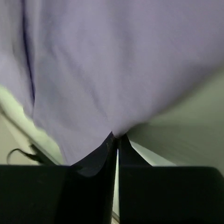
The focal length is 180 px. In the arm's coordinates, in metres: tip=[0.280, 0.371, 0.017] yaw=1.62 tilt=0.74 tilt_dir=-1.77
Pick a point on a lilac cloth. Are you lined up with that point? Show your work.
Lilac cloth: at (112, 56)
Going straight down, the gripper lands at: (118, 134)
Error right in the picture ≈ -0.003 m
Error up in the picture ≈ 0.066 m
Picture right, in the arm's axes = (cos(yaw), sin(yaw)) = (cos(1.62), sin(1.62)) = (-0.049, 0.999)
Picture up, in the arm's axes = (-sin(yaw), cos(yaw)) = (-0.999, -0.049)
Move = error right * picture right + error up * picture up = -0.003 * (-0.049, 0.999) + 0.066 * (-0.999, -0.049) = (-0.066, -0.006) m
New position = tip + move = (0.280, 0.371) + (-0.066, -0.006) = (0.214, 0.365) m
Distance to move = sqrt((-0.066)^2 + (-0.006)^2) = 0.066 m
Lined up (within 0.02 m)? 0.066 >= 0.02, so no
